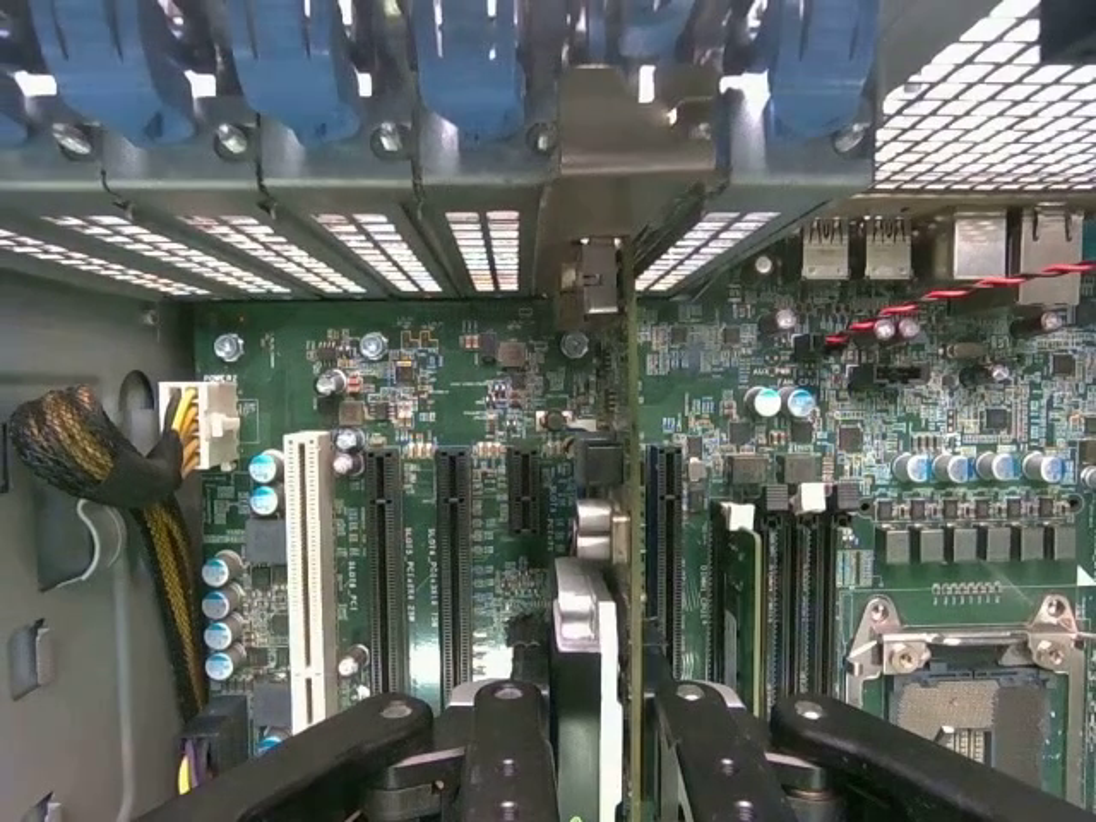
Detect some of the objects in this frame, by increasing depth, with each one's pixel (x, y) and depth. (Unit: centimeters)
- blue plastic clip: [112, 62], 7.4 cm
- blue plastic clip: [295, 69], 7.5 cm
- blue plastic clip: [817, 55], 7.7 cm
- blue plastic clip: [471, 76], 7.7 cm
- black cable bundle: [65, 437], 12.8 cm
- white power connector: [220, 423], 17.8 cm
- white PCI slot: [309, 456], 18.5 cm
- silver capacitor: [223, 567], 19.2 cm
- silver capacitor: [216, 605], 19.2 cm
- silver capacitor: [220, 634], 19.2 cm
- black PCIe slot: [523, 463], 19.2 cm
- silver capacitor: [223, 665], 19.2 cm
- black PCIe slot: [663, 463], 19.5 cm
- black PCIe slot: [452, 464], 19.6 cm
- silver capacitor: [951, 468], 19.6 cm
- silver capacitor: [357, 656], 19.8 cm
- black PCIe slot: [384, 547], 19.8 cm
- green motherboard: [903, 531], 19.9 cm

